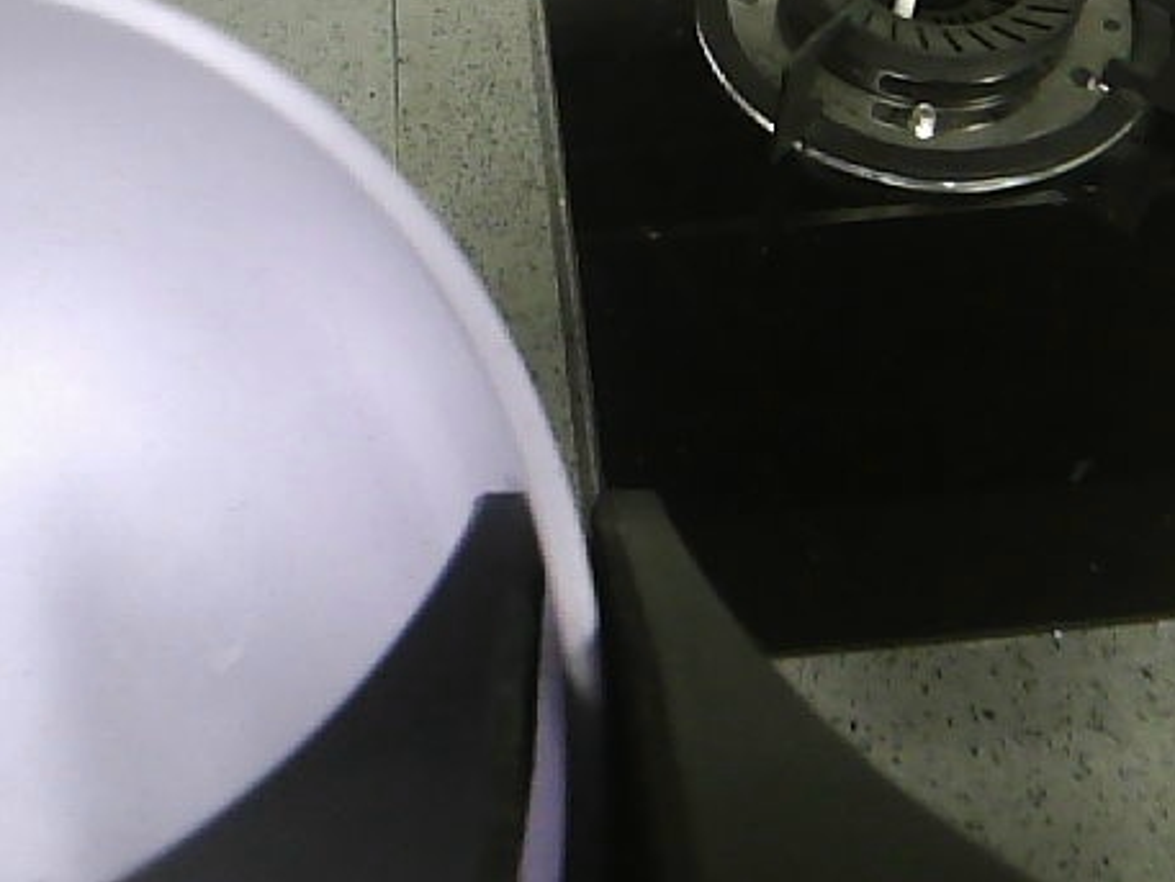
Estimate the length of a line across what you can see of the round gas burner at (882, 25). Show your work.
True size ≈ 16.0 cm
Endpoints: (698, 25), (1132, 25)
Size in pixels = 1132 - 698 = 434 px
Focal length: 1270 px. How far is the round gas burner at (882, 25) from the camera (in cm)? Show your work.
Depth = focal length * true size / size in pixels = 1270 * 16.0 / 434 = 46.8 cm
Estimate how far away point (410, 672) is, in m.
0.09
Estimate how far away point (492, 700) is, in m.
0.08
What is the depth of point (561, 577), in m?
0.10
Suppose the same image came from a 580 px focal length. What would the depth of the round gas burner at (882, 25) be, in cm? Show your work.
Depth = focal length * true size / size in pixels = 580 * 16.0 / 434 = 21.4 cm
